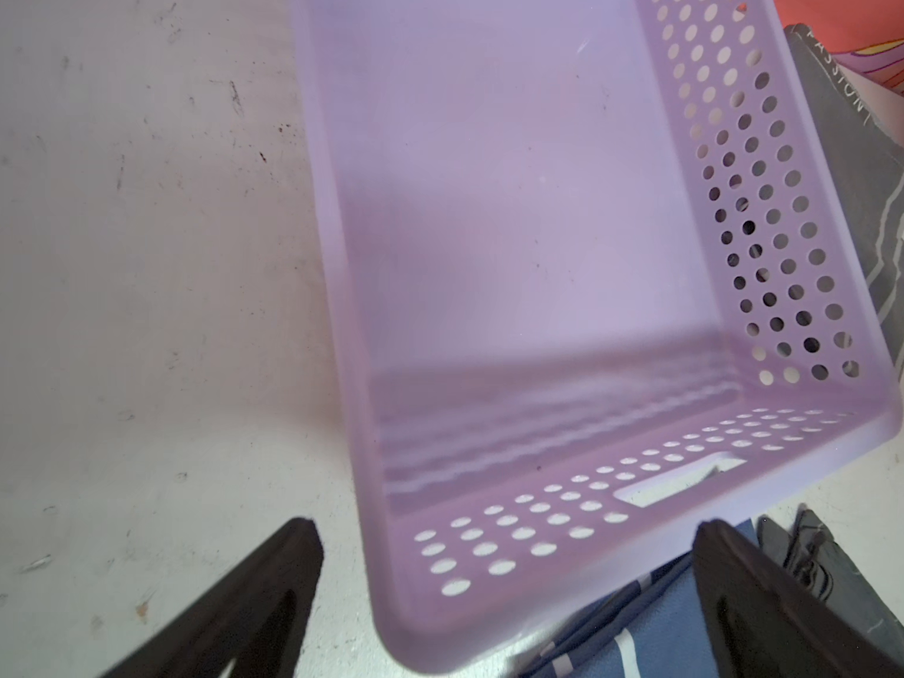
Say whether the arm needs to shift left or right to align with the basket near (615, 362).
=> Right.
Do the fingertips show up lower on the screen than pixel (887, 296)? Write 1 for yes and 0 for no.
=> 1.
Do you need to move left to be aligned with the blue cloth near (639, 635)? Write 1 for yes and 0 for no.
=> 0
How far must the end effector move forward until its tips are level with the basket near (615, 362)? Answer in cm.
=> 13.5 cm.
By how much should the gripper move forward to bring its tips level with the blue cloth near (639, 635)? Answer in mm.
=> 48 mm.
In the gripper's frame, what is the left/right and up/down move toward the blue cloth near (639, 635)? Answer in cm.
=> 6.8 cm right, 13.5 cm down.
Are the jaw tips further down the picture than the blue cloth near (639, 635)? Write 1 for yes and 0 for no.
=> 0.
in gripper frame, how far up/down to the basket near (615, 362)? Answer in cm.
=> 3.9 cm down.
